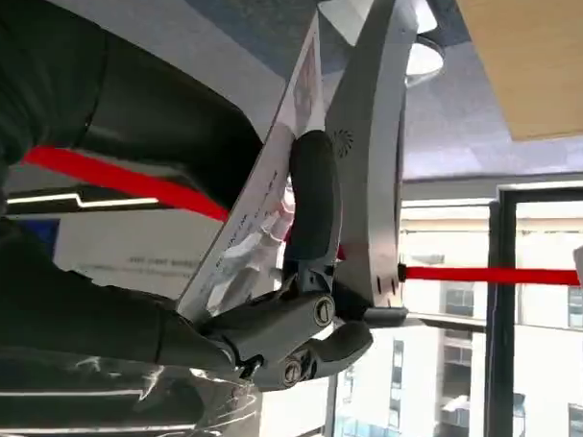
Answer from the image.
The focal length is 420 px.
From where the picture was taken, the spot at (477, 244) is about 321.8 cm away.
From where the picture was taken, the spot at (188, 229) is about 339.6 cm away.
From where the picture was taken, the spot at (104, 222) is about 396.9 cm away.
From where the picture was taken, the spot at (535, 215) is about 304.7 cm away.
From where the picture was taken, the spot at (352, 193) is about 117.9 cm away.
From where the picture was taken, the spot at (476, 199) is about 304.2 cm away.
